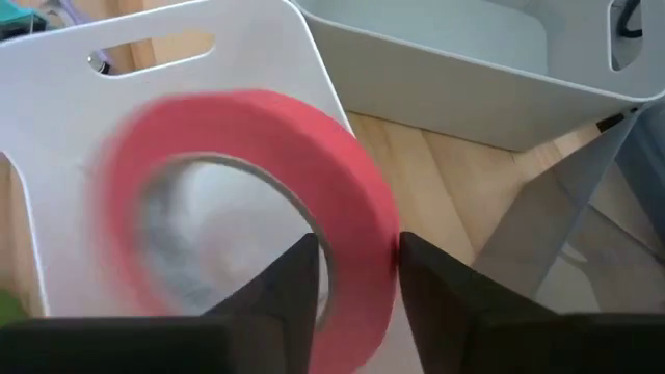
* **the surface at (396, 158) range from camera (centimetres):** 22.3
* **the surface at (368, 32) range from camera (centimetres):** 15.1
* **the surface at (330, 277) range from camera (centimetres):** 10.1
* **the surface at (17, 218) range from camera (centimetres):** 19.1
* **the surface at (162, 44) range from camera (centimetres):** 23.1
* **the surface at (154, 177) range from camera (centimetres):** 11.8
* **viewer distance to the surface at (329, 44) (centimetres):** 16.2
